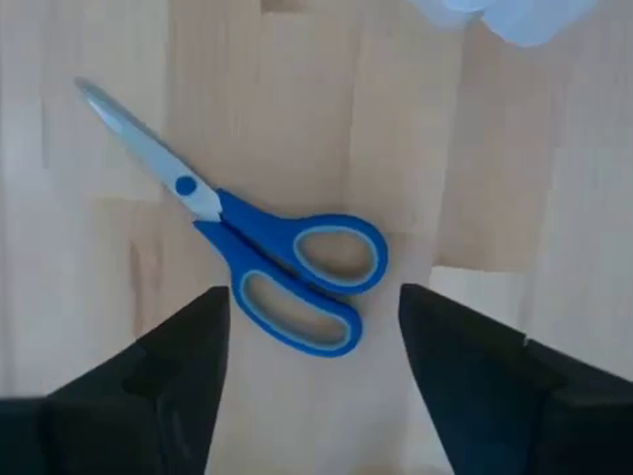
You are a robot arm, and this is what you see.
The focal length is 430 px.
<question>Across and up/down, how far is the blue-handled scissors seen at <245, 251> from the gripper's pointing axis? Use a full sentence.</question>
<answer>The in-plane displacement from the gripper axis to the blue-handled scissors seen at <245, 251> amounts to 2.4 cm to the left and 3.0 cm down.</answer>
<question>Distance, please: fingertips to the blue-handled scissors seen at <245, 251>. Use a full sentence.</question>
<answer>The blue-handled scissors seen at <245, 251> sits 11.8 cm from the gripper's fingertips.</answer>
